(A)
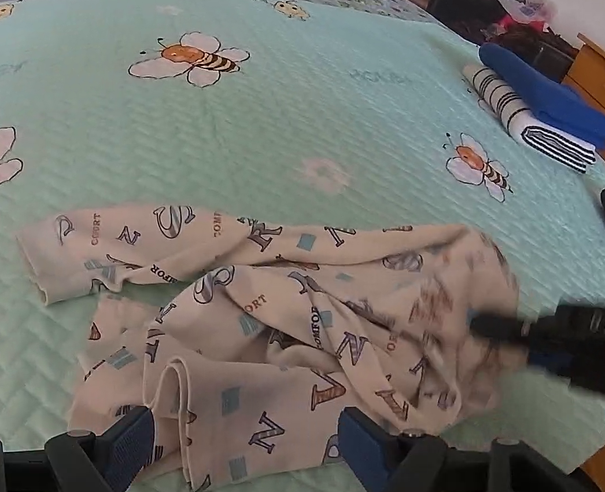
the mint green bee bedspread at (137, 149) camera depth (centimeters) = 35
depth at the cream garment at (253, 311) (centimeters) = 21
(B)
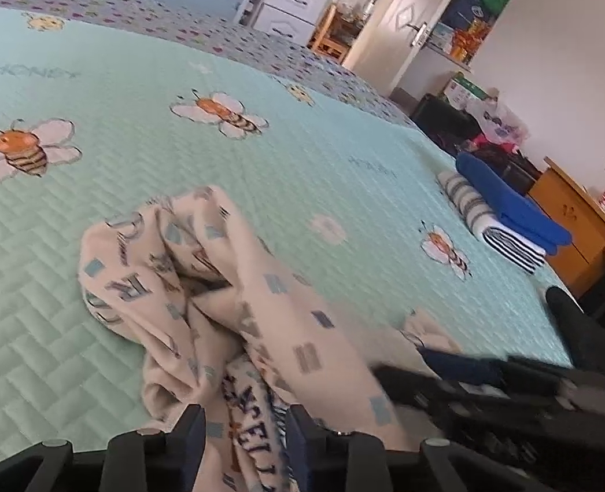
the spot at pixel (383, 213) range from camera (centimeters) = 59
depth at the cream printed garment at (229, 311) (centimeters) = 21
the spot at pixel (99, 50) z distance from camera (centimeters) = 62
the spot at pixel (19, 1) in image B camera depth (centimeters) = 74
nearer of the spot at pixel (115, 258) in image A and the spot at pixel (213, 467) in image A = spot at pixel (213, 467) in image A
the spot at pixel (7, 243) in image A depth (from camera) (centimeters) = 25
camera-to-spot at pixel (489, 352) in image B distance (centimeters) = 45
